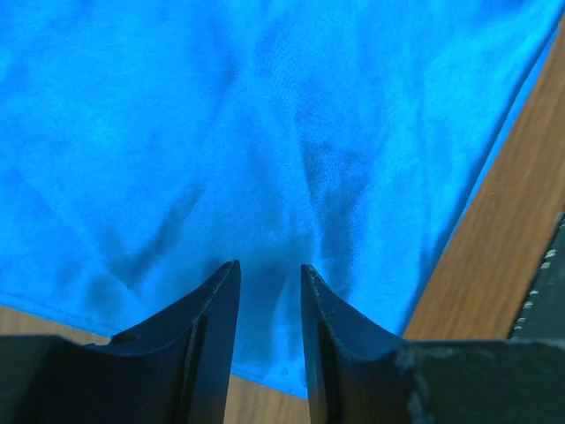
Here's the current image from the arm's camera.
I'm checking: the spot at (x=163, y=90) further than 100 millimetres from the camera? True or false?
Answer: True
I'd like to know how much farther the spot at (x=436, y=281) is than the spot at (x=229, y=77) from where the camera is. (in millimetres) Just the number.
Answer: 50
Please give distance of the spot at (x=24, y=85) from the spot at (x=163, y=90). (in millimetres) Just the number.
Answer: 52
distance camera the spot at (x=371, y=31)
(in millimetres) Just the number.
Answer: 153
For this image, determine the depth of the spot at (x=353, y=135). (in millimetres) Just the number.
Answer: 160
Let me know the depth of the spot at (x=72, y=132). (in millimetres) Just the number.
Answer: 141
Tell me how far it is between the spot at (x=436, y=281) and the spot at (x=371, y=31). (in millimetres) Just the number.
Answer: 136
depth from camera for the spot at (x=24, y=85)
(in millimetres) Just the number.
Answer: 134
